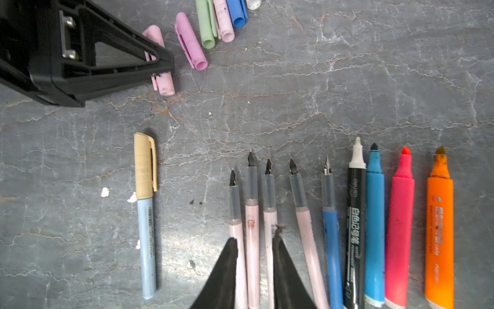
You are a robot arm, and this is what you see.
If the end effector travels 8 cm straight along where it's pointed, does it stop short of the tan-capped pen @ [145, 214]? (yes/no)

No.

Would you need to slide right to line up with the tan-capped pen @ [145, 214]? (yes/no)

No.

